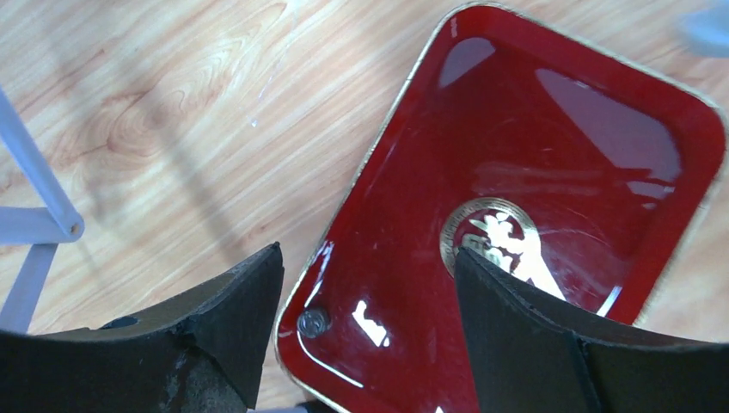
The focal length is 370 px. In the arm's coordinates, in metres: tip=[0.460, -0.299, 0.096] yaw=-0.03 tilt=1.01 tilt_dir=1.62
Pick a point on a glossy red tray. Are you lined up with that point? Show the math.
Glossy red tray: at (550, 154)
Spot straight below the gripper: (383, 253)
Error right in the image ~ 0.096 m
Error up in the image ~ 0.058 m
Image right, in the arm's axes = (cos(yaw), sin(yaw)) = (cos(-0.03), sin(-0.03)) = (1.000, -0.030)
Image up, in the arm's axes = (-sin(yaw), cos(yaw)) = (0.030, 1.000)
Move = error right * image right + error up * image up = 0.096 * (1.000, -0.030) + 0.058 * (0.030, 1.000) = (0.098, 0.055) m
Goal = tip + move = (0.460, -0.299) + (0.098, 0.055) = (0.558, -0.244) m
Length of the move = sqrt(0.098**2 + 0.055**2) = 0.112 m
Lined up (within 0.02 m)? 0.112 >= 0.02, so no
